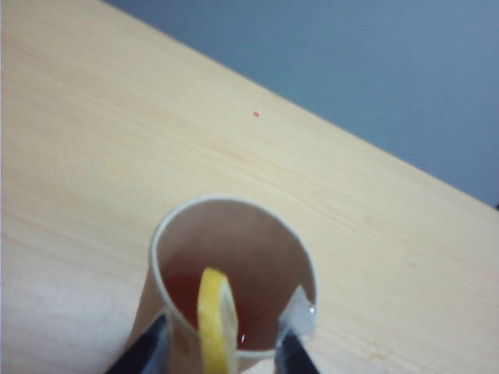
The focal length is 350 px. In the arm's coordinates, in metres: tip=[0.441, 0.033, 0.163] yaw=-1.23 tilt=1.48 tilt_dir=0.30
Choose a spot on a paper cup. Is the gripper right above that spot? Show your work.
Paper cup: at (235, 266)
Going straight down, the gripper lands at: (219, 332)
Gap right in the picture: about 0.021 m
Gap up in the picture: about 0.077 m
Picture right, in the arm's axes = (cos(yaw), sin(yaw)) = (cos(-1.23), sin(-1.23)) = (0.334, -0.942)
Picture up, in the arm's axes = (-sin(yaw), cos(yaw)) = (0.942, 0.334)
Move = gap right * picture right + gap up * picture up = 0.021 * (0.334, -0.942) + 0.077 * (0.942, 0.334) = (0.080, 0.006) m
New position = tip + move = (0.441, 0.033) + (0.080, 0.006) = (0.521, 0.039) m
Length of the move = sqrt(0.080^2 + 0.006^2) = 0.080 m
Lined up (within 0.02 m)? 0.080 >= 0.02, so no
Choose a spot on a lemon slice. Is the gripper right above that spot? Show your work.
Lemon slice: at (217, 319)
Going straight down, the gripper lands at: (219, 332)
Gap right in the picture: about -0.001 m
Gap up in the picture: about 0.003 m
Picture right, in the arm's axes = (cos(yaw), sin(yaw)) = (cos(-1.23), sin(-1.23)) = (0.334, -0.942)
Picture up, in the arm's axes = (-sin(yaw), cos(yaw)) = (0.942, 0.334)
Move = gap right * picture right + gap up * picture up = -0.001 * (0.334, -0.942) + 0.003 * (0.942, 0.334) = (0.002, 0.002) m
New position = tip + move = (0.441, 0.033) + (0.002, 0.002) = (0.443, 0.035) m
Length of the move = sqrt(0.002^2 + 0.002^2) = 0.003 m
Lined up (within 0.02 m)? 0.003 < 0.02, so yes
